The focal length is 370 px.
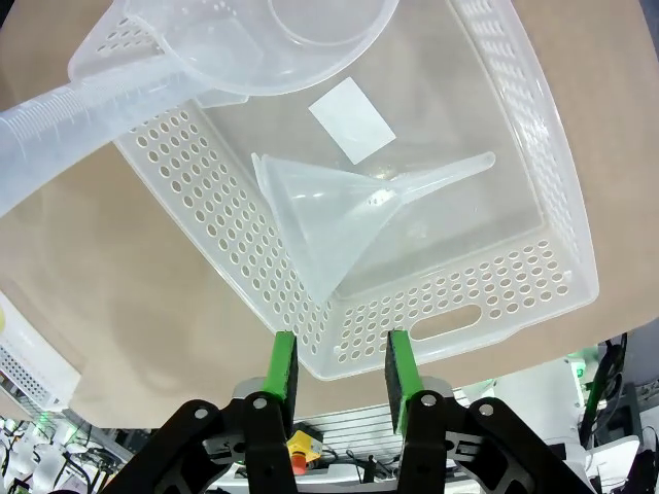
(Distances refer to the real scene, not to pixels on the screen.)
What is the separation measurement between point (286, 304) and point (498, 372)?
24.1 cm

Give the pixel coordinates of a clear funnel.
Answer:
[340, 211]

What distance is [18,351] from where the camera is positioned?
23.44 inches

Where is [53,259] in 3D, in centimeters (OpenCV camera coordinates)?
(-36.1, 0.8, 38.6)

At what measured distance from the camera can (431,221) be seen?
26.8 centimetres

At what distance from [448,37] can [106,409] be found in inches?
33.55

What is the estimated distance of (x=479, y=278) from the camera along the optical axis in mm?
259

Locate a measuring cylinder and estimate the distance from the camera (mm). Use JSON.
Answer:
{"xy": [62, 135], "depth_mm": 102}

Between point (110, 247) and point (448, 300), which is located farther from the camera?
point (110, 247)

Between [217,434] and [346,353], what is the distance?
193 millimetres

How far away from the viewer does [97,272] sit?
0.377 m

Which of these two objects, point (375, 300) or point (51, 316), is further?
point (51, 316)

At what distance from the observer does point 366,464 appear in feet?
2.552

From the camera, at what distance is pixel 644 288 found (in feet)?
0.846

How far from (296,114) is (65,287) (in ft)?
1.327

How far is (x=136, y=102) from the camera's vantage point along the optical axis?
141 mm

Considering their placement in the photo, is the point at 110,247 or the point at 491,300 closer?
the point at 491,300

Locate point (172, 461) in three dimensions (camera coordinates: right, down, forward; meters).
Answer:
(-0.042, 0.055, 0.081)

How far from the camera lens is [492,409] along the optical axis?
0.098 m

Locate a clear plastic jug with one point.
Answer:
(269,42)
